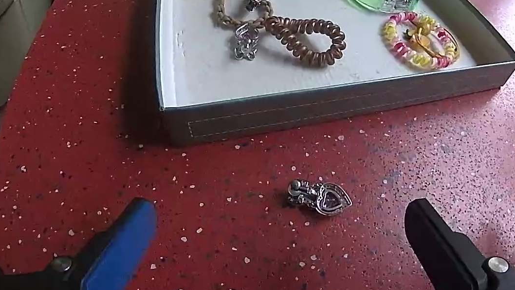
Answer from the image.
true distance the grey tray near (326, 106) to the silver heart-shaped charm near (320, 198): 5 cm.
